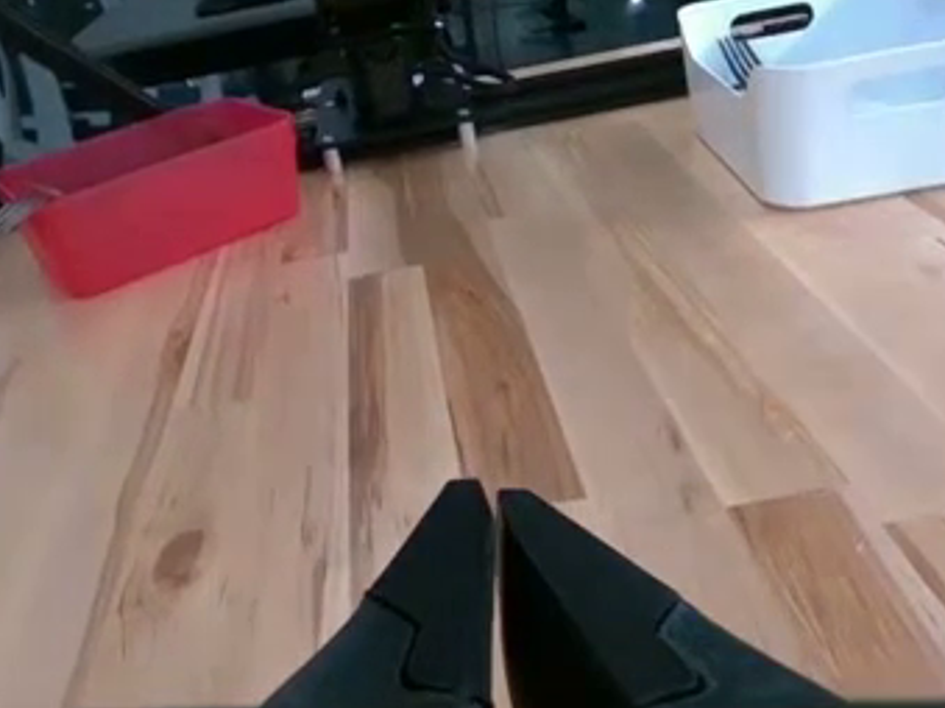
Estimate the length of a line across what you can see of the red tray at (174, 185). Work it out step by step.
True size: about 18.1 cm
Edge pixels: (27, 238), (294, 148)
Size in the image = sqrt((294 - 27)^2 + (238 - 148)^2) = 282 px
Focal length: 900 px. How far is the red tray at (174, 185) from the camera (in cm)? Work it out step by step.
Distance from the camera = focal length * true size / size in the image = 900 * 18.1 / 282 = 57.8 cm
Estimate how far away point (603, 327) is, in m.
0.43
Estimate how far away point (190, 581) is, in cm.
33.0
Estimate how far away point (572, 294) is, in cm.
46.7
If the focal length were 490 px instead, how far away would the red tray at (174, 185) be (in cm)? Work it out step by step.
Distance from the camera = focal length * true size / size in the image = 490 * 18.1 / 282 = 31.5 cm
